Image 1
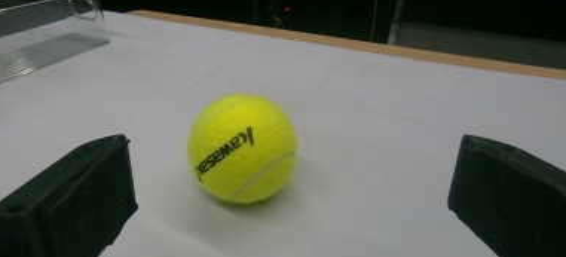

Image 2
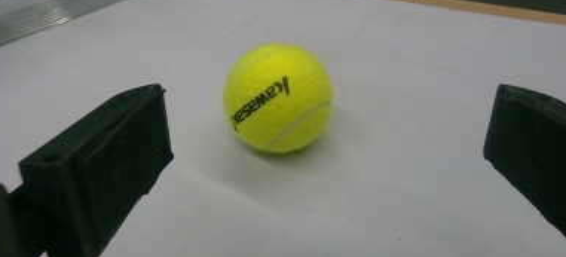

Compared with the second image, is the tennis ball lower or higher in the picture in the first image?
Lower

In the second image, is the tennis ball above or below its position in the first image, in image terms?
Above

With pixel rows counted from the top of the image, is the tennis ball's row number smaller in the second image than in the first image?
Yes

